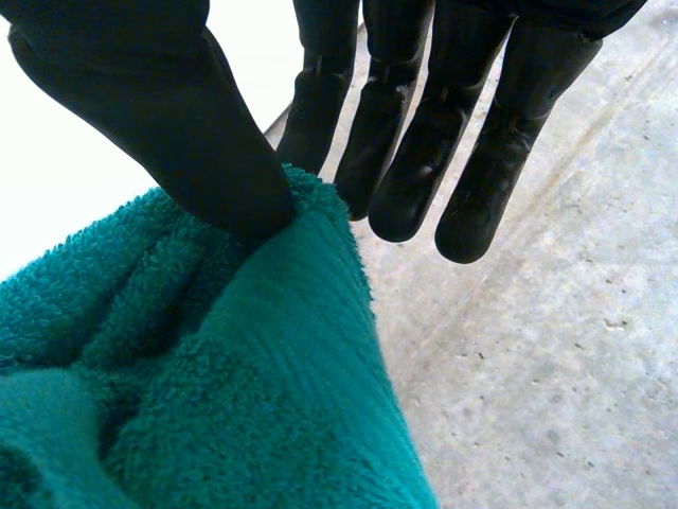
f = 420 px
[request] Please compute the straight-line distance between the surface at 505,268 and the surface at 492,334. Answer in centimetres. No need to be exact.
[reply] The distance is about 10 cm.
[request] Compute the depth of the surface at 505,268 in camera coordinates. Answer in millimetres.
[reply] That's 621 mm.
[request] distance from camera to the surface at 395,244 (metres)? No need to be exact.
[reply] 0.71 m from the camera.
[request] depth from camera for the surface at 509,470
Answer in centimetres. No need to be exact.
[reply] 52 cm from the camera.
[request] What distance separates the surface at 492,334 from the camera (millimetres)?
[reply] That's 593 mm.
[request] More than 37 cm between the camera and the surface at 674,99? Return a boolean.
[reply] True
